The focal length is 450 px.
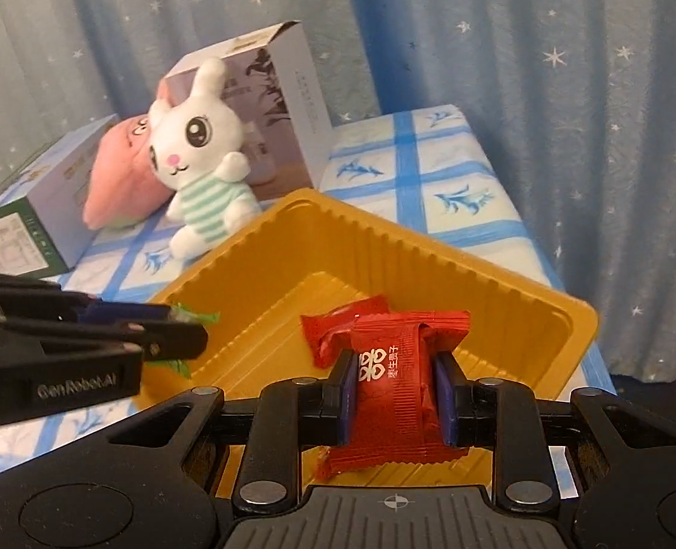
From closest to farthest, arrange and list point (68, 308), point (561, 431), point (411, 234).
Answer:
1. point (561, 431)
2. point (68, 308)
3. point (411, 234)

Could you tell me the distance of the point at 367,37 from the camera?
23.90 inches

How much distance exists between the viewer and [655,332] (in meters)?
0.81

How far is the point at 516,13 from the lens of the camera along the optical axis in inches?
19.18

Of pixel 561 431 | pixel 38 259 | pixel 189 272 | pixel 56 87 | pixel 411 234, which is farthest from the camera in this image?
pixel 56 87

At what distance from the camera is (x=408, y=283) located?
1.050 feet

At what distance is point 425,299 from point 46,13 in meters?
0.92

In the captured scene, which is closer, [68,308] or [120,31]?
[68,308]

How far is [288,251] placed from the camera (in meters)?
0.39

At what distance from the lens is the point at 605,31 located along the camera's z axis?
1.461 feet

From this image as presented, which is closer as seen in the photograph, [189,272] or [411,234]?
[411,234]

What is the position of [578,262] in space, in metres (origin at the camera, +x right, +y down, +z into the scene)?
(0.422, -0.019, 0.723)

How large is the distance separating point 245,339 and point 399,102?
1.515ft

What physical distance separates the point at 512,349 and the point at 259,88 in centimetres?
35.9

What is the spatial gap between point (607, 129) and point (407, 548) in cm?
64.9

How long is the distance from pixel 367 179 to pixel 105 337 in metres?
0.40

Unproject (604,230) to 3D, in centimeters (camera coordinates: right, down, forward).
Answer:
(42.5, -6.8, 64.0)

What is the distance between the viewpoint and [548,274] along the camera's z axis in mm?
333

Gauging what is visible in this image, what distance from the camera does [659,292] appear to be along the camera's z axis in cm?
73.6

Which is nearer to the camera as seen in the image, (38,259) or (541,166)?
(38,259)

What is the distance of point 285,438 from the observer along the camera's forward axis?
75mm

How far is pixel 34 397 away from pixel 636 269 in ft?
2.84

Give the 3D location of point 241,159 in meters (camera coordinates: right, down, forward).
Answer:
(-0.096, -0.111, 0.430)
